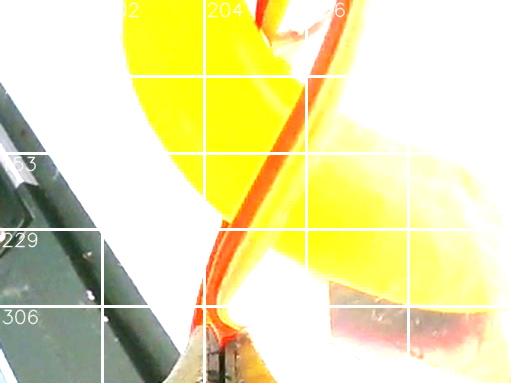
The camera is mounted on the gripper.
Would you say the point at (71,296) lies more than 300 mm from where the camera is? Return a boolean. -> True
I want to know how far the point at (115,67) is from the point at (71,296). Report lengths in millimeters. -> ~207 mm
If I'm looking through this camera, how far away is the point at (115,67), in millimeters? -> The point at (115,67) sits about 566 mm away.
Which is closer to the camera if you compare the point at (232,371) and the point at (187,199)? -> That's the point at (232,371).
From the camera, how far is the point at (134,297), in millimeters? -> Its depth is about 515 mm.
